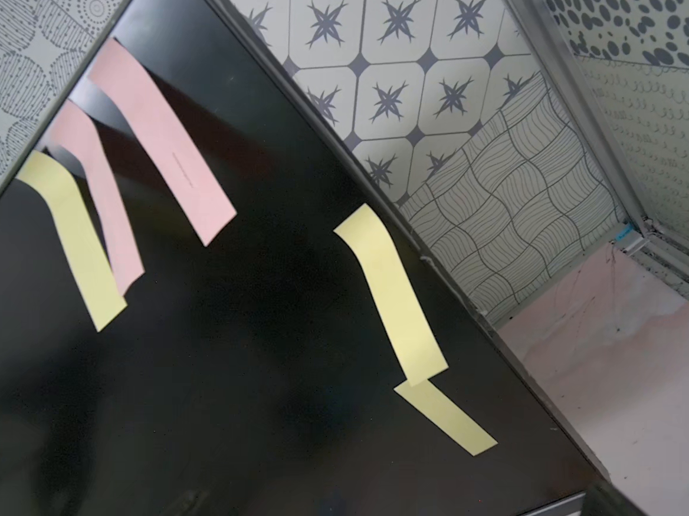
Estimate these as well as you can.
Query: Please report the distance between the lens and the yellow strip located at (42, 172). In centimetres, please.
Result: roughly 16.7 centimetres
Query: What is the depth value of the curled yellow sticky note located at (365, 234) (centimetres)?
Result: roughly 17.5 centimetres
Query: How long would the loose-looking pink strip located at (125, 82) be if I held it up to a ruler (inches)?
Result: roughly 3.0 inches
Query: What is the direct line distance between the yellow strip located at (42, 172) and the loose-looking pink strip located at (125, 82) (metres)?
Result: roughly 0.058 metres
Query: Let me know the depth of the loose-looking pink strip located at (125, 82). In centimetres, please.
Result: roughly 14.7 centimetres
